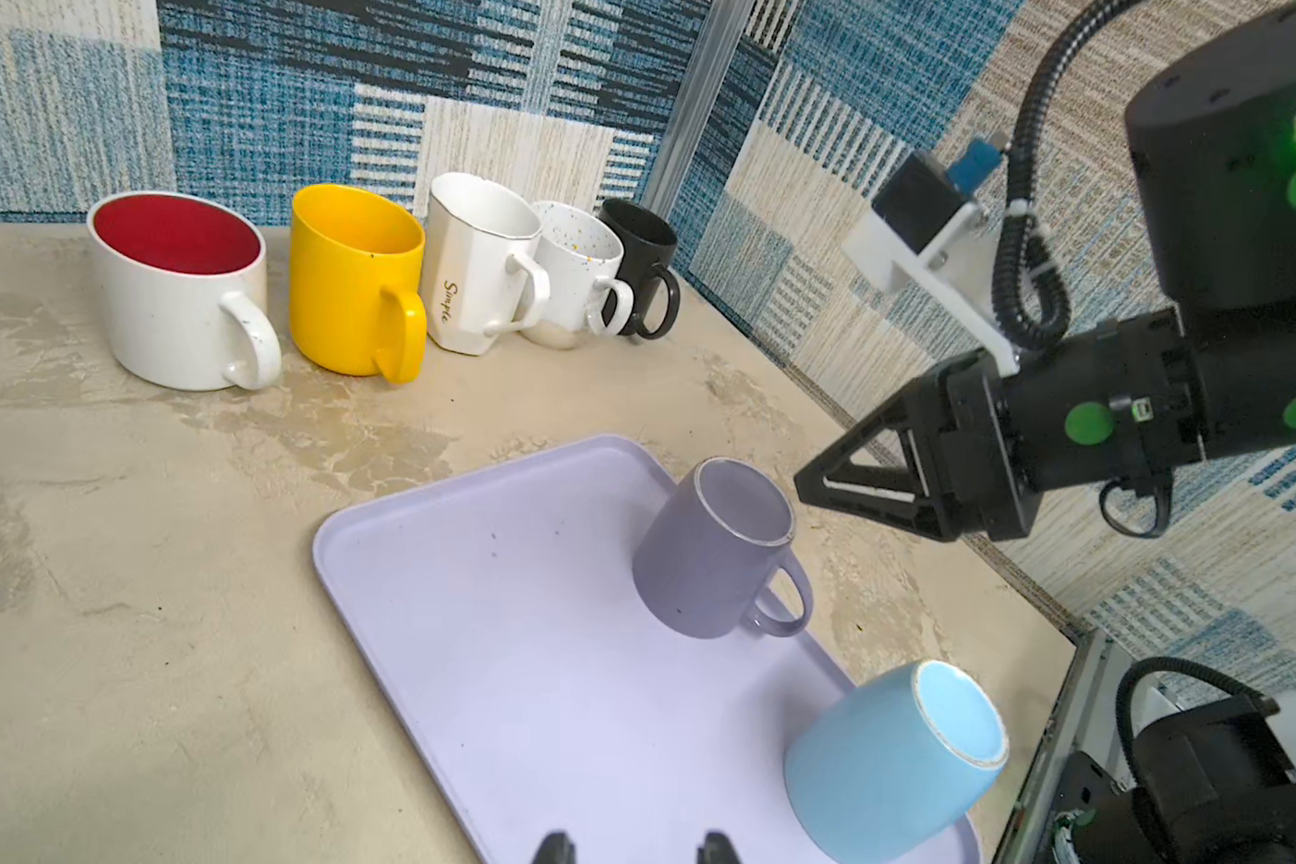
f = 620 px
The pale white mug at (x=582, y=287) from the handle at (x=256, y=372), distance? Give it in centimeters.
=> 26.2 centimeters
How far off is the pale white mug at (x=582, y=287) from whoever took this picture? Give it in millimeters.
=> 536 millimeters
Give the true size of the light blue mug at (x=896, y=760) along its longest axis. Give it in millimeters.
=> 122 millimeters
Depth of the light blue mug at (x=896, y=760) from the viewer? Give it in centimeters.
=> 31.6 centimeters
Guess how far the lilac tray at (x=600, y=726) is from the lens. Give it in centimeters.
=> 35.3 centimeters
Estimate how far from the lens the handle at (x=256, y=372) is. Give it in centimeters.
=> 37.6 centimeters
